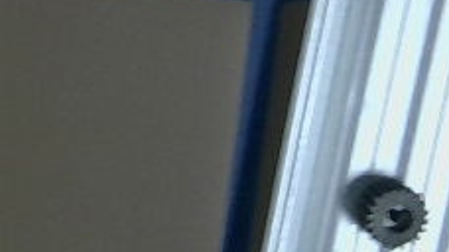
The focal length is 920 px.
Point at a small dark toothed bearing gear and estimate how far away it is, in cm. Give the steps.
Position in the image: (390, 207)
Endpoints: (364, 185), (417, 237)
Span in the image = √((417 − 364)² + (237 − 185)²) = 74 px
Actual span ≈ 2.4 cm
Distance = focal length × actual span ÷ span in the image = 920 × 2.4 ÷ 74 = 29.8 cm
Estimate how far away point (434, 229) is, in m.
0.322
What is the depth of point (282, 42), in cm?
31.4
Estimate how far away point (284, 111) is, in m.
0.318
